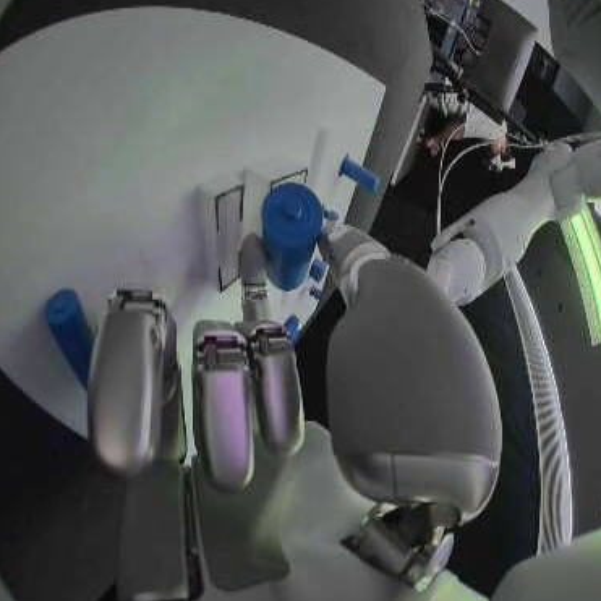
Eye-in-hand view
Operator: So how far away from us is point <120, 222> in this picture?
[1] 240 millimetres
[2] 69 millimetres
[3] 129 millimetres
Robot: [2] 69 millimetres
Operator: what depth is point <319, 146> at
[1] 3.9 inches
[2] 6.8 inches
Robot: [2] 6.8 inches
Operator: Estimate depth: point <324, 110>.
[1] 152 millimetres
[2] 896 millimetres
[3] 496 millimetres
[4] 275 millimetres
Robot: [1] 152 millimetres
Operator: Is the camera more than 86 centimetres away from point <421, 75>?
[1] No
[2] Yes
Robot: [1] No
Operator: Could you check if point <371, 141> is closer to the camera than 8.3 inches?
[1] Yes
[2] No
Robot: [2] No
